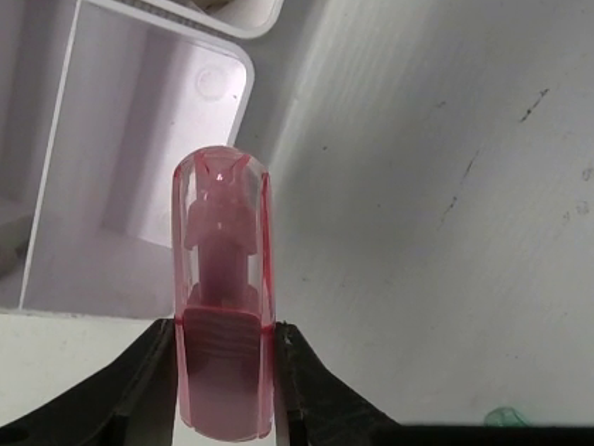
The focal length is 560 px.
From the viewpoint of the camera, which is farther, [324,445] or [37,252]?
[37,252]

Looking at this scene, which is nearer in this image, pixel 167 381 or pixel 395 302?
pixel 167 381

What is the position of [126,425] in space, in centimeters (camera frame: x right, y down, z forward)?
(-2.6, 3.1, 8.0)

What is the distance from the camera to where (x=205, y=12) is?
8.62 inches

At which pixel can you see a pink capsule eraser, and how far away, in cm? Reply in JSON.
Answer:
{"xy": [224, 282], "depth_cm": 12.4}

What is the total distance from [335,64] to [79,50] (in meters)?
0.12

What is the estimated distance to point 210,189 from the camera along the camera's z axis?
0.12 m

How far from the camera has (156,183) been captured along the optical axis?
9.56 inches

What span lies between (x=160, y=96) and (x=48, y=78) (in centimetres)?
4.7

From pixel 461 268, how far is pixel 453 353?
0.04 meters

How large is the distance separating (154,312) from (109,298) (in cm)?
1.6

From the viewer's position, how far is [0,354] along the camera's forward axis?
264mm

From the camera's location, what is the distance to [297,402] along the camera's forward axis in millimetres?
89

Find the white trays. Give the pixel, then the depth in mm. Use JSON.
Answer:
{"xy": [144, 140], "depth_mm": 238}

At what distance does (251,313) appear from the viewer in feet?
0.42

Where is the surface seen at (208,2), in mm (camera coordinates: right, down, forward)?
(-32, -79, 204)

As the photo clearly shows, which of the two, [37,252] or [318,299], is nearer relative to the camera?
[37,252]

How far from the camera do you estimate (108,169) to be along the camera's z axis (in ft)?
0.75

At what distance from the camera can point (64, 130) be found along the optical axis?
15.4cm
